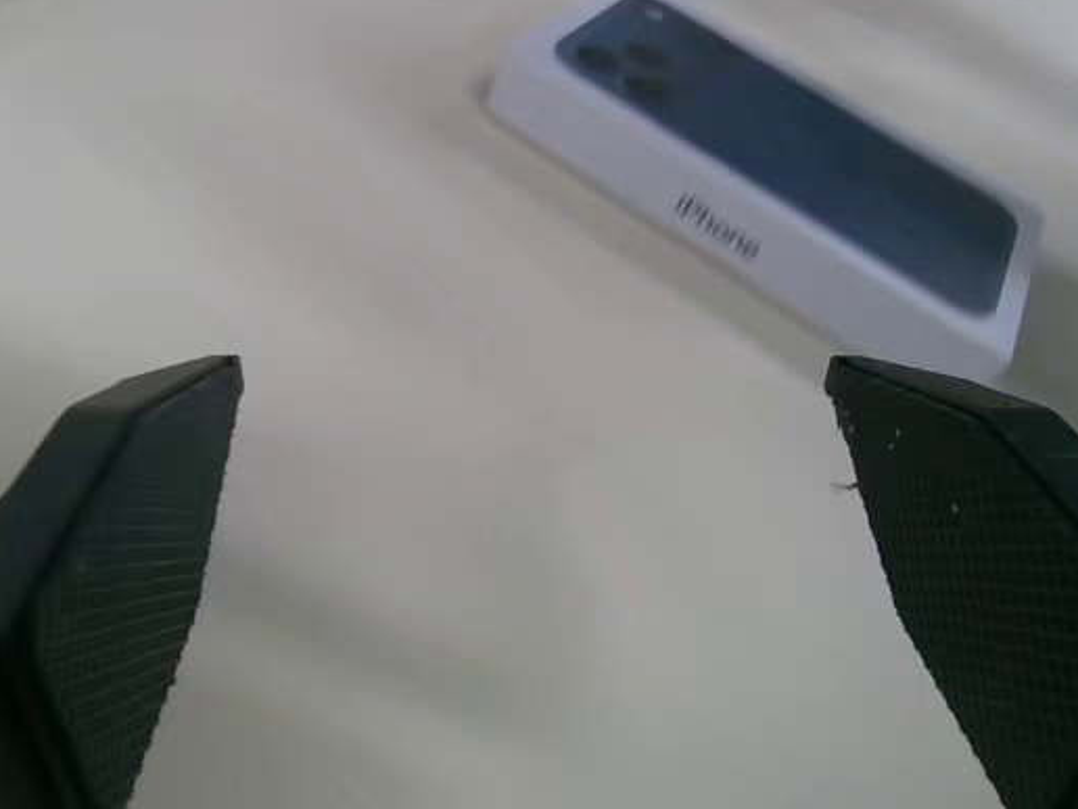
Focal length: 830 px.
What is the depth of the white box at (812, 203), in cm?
24.8
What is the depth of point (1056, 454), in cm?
6.8
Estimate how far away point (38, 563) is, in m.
0.058
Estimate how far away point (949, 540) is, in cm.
7.6
